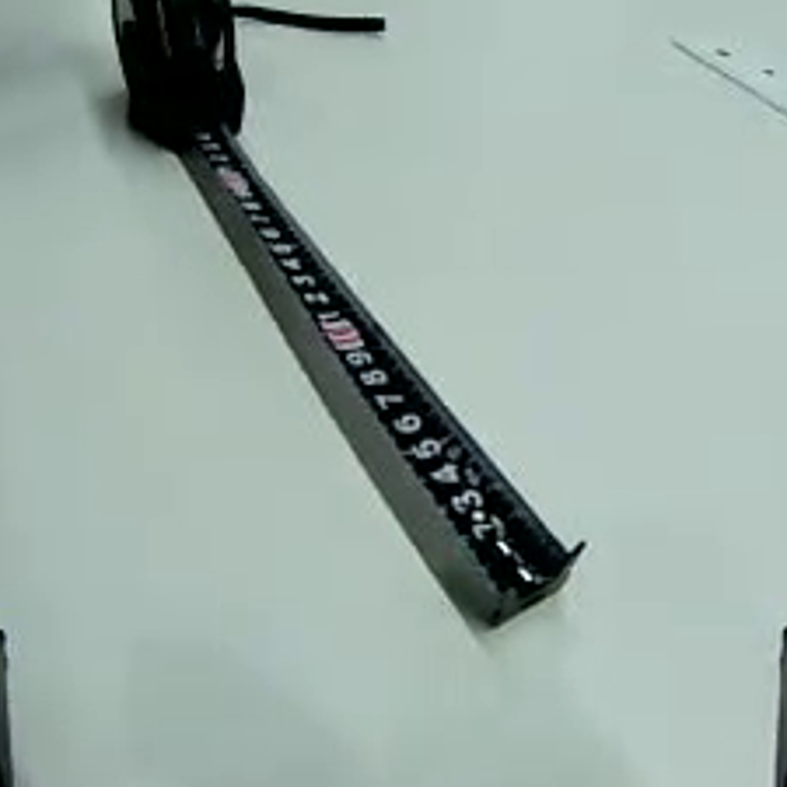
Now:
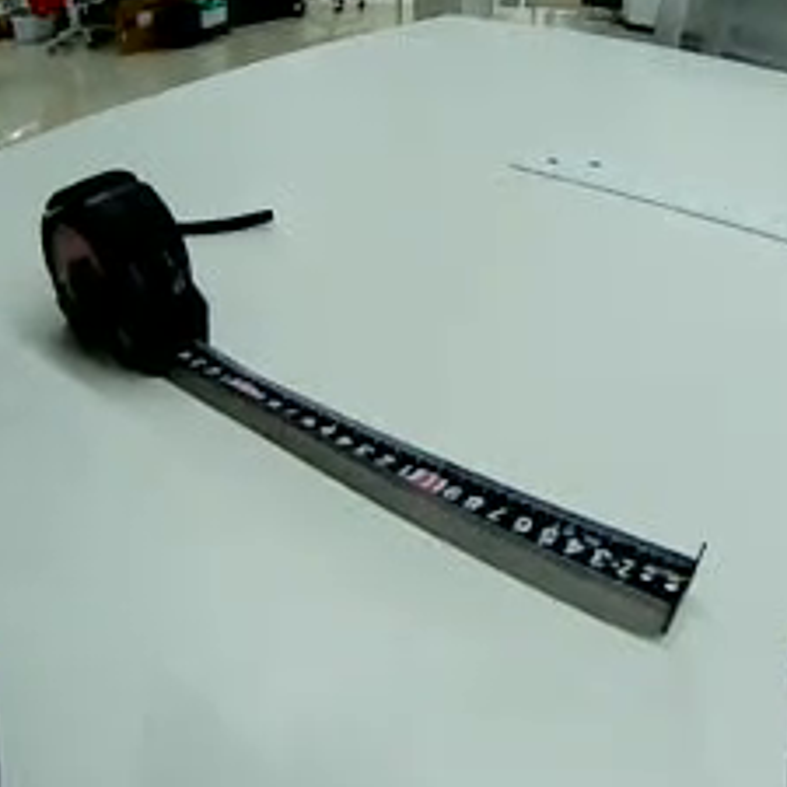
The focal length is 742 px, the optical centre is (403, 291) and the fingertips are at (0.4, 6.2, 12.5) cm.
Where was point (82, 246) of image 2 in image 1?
[129, 6]
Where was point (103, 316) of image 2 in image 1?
[141, 79]
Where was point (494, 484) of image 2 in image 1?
[408, 366]
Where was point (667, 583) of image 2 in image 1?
[523, 569]
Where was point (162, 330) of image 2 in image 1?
[189, 107]
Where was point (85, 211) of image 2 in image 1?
out of view
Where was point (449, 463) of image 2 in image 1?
[376, 323]
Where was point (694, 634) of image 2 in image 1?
[529, 639]
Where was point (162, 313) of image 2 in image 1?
[192, 87]
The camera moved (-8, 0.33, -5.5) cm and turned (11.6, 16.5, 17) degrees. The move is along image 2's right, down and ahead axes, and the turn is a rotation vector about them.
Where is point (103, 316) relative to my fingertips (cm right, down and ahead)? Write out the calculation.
Same point in image 1: (141, 79)
Lens distortion: large, but it has little effect on this depth
Corrected for the turn = (141, 79) rotated by (-11.6, -16.5, -17) degrees = (-159, 343)
Parallax in x = -159 − 103 = -262 px
Pixels from centre = -159 − 403 = -562 px
Depth = (focal length × move right − pixels from centre × move ahead) / parallax = (742 × (-8) − (-562) × (-5.5)) / (-262) = (-5936 − 3091) / (-262) = -9027 / (-262) = 34.5 cm
Right of the camera ≈ -14.8 cm
Down from the camera ≈ 1.2 cm
Offset = (right, down, depth) − fingertips = (-14.8, 1.2, 34.5) − (0.4, 6.2, 12.5) = (-15.2, -5.0, 22.0) cm
Between the fingers? no
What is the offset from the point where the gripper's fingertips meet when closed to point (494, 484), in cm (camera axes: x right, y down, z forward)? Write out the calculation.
Same point in image 1: (408, 366)
Lens distortion: small
Corrected for the turn = (408, 366) rotated by (-11.6, -16.5, -17) degrees = (234, 556)
Parallax in x = 234 − 494 = -260 px
Pixels from centre = 234 − 403 = -169 px
Depth = (focal length × move right − pixels from centre × move ahead) / parallax = (742 × (-8) − (-169) × (-5.5)) / (-260) = (-5936 − 929.5) / (-260) = -6865.5 / (-260) = 26.4 cm
Right of the camera ≈ 3.4 cm
Down from the camera ≈ 7.1 cm
Offset = (right, down, depth) − fingertips = (3.4, 7.1, 26.4) − (0.4, 6.2, 12.5) = (3.0, 0.9, 13.9) cm
Between the fingers? no
